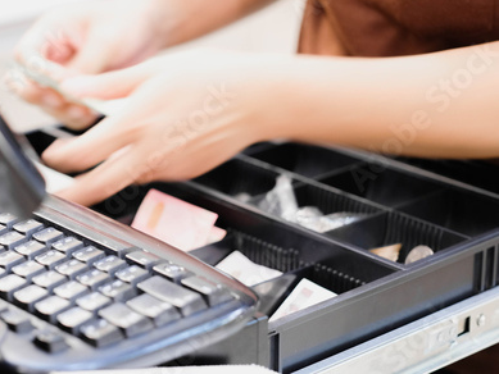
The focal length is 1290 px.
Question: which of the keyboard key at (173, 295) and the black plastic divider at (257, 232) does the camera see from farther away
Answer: The black plastic divider

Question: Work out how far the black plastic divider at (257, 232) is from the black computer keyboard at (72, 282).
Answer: 0.202 metres

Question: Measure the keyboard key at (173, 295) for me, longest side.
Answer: 0.037 metres

